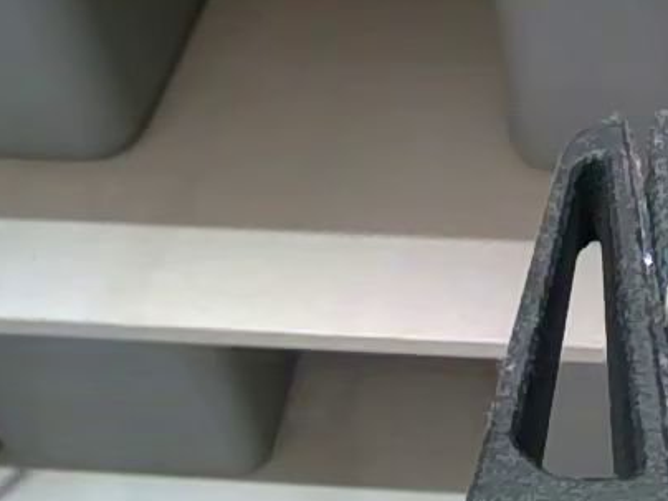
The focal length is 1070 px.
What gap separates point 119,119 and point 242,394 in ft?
1.035

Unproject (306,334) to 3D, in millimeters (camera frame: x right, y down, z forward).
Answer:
(-11, 43, 573)

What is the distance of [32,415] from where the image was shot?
0.936 meters

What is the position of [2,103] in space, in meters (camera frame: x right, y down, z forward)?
(-0.178, -0.083, 0.634)

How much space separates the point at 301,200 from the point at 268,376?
352 millimetres

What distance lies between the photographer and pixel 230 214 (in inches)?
24.83

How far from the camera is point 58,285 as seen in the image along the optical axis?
619 millimetres

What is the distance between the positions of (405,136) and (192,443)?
1.346 ft

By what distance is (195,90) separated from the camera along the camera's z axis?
699 millimetres

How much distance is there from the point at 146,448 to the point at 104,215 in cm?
37.4

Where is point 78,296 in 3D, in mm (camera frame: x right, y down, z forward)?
(-132, 24, 612)

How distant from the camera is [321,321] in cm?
57.5

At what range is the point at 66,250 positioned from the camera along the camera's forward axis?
63.3cm

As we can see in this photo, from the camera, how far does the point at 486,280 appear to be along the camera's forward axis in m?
0.570

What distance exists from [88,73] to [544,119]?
250 millimetres

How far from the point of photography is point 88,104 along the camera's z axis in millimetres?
630

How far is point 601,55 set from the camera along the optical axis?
51.5 cm

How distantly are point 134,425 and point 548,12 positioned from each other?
22.13 inches
